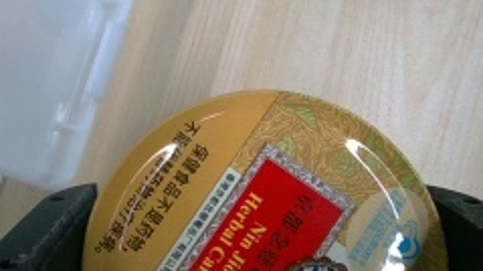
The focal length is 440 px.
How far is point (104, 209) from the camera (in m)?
0.082
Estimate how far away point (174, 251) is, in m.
0.079
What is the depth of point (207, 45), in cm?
17.0
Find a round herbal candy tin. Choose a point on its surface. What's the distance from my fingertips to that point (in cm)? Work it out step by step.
Where the fingertips would meet: pixel (255, 213), depth ≈ 11.4 cm
Round herbal candy tin: pixel (267, 255), depth ≈ 7.9 cm
Ahead = object depth - fingertip depth = 7.9 - 11.4 = -3.5 cm
Right of the fingertips ≈ -0.1 cm
Down from the fingertips ≈ 0.5 cm
Straight-line distance = √(ahead² + right² + down²) = √((-3.5)² + (-0.1)² + 0.5²) = 3.5 cm
